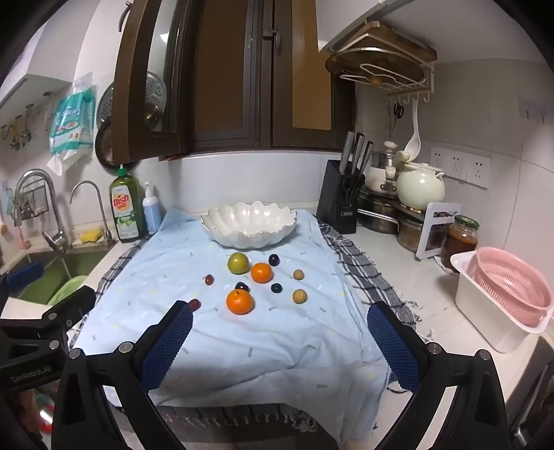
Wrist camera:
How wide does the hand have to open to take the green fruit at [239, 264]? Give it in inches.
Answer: ~1.9 inches
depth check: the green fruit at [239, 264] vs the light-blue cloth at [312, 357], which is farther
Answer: the green fruit
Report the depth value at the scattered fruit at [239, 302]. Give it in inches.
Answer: ~13.6 inches
